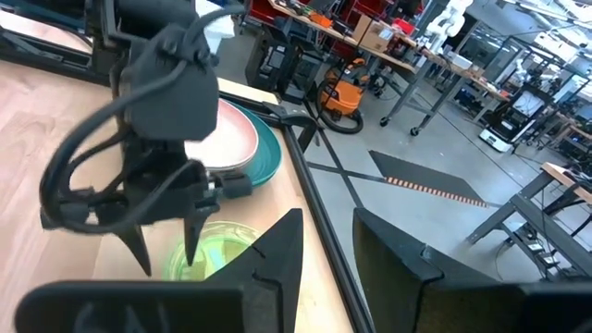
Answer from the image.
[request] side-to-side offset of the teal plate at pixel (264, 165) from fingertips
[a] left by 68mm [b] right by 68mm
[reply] a
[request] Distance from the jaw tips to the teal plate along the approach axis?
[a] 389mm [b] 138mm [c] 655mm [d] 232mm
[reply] a
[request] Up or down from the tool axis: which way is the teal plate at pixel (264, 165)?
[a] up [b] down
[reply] b
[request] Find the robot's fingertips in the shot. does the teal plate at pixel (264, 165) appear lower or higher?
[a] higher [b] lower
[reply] a
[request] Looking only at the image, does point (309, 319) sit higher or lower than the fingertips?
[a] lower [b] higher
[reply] a
